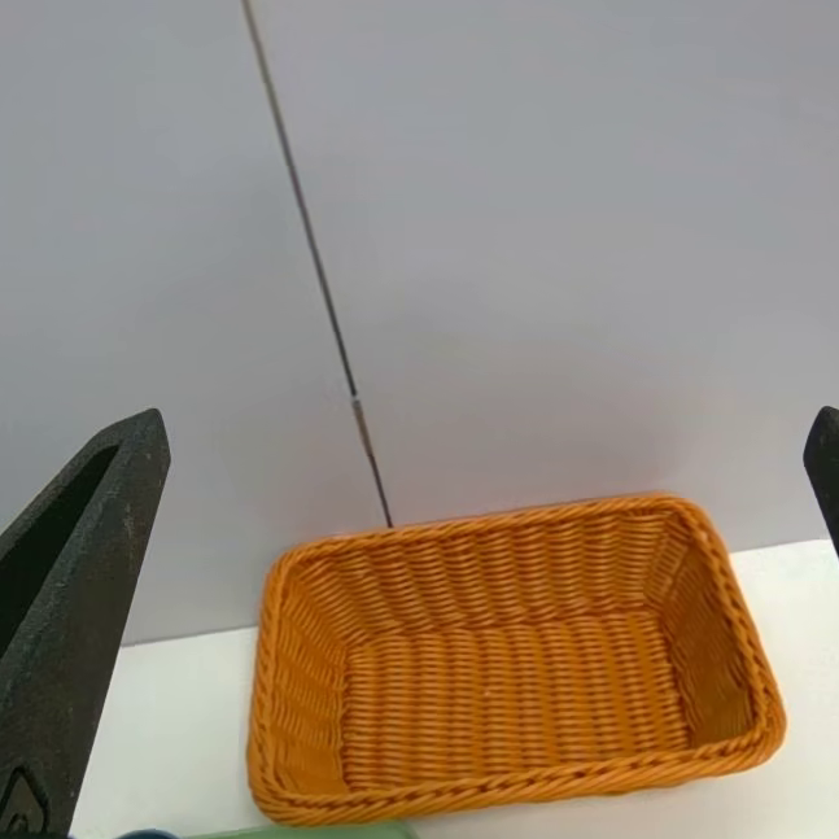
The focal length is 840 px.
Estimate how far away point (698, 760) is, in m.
0.440
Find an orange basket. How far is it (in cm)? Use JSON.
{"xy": [511, 659], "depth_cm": 59.3}
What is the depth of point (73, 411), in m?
0.496
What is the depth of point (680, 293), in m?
0.466
